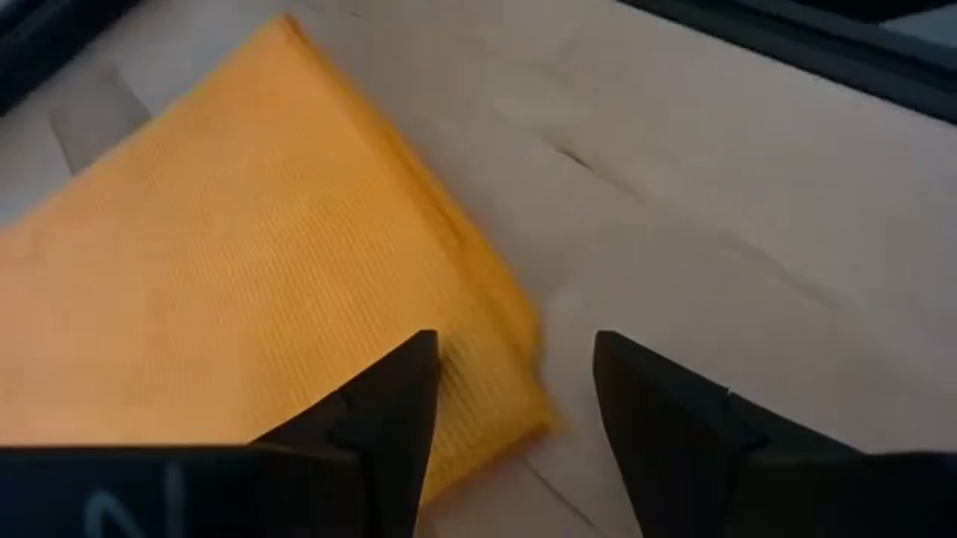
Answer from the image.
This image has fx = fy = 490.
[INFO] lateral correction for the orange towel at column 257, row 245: left
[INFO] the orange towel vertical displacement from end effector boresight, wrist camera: up by 9mm
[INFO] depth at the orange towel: 162mm
